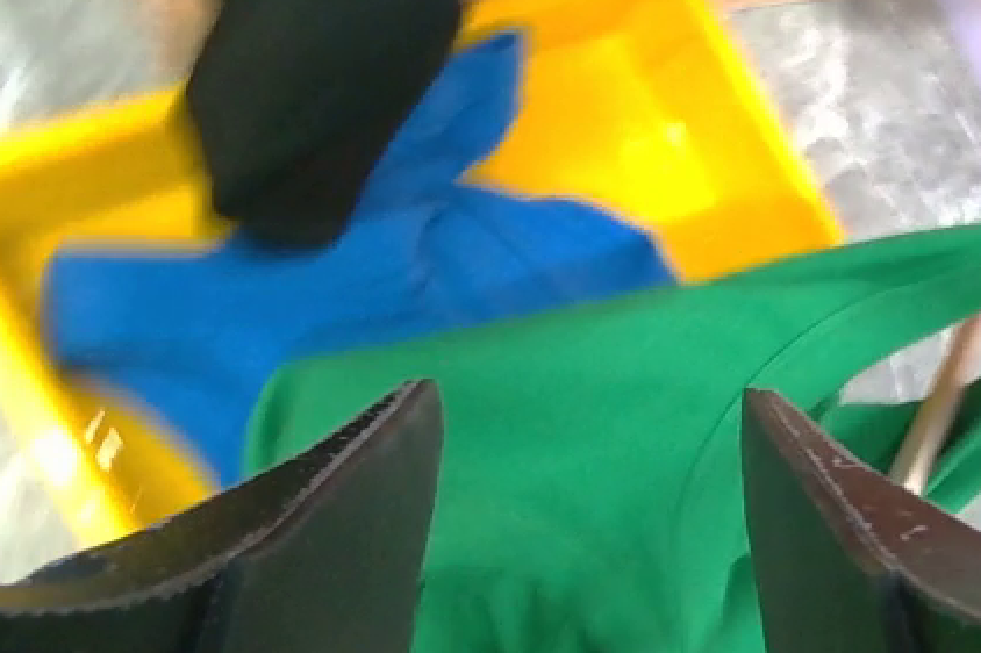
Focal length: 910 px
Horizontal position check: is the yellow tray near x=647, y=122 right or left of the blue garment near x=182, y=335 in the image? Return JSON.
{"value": "right"}
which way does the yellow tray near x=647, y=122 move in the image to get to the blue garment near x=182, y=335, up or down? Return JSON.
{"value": "down"}
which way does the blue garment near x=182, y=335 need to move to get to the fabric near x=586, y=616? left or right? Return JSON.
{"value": "right"}
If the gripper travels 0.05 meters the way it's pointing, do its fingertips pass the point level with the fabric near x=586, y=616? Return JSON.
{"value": true}
